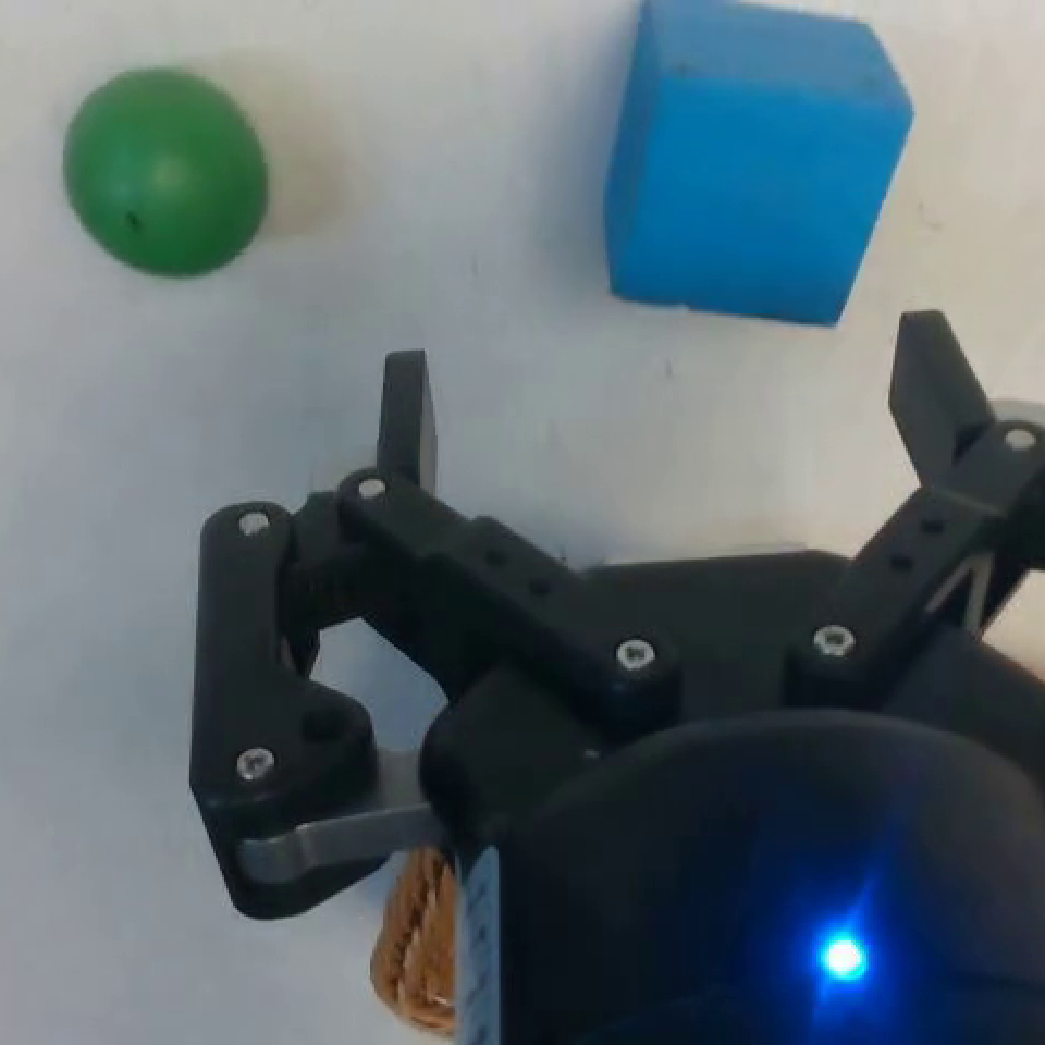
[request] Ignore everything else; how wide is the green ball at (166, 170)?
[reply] 4.3 centimetres
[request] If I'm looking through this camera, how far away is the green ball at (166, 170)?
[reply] 27.5 centimetres
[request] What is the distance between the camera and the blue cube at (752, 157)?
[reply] 25.6 centimetres
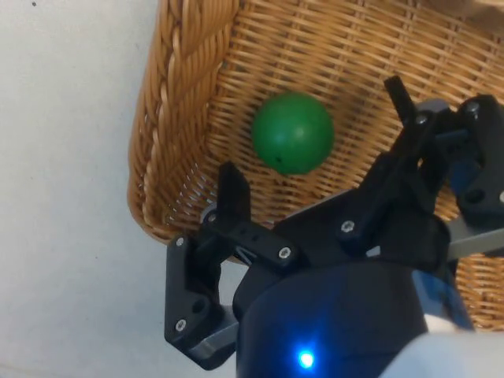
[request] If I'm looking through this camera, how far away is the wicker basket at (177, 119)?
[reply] 24.3 centimetres
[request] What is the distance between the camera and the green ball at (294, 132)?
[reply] 24.8 centimetres
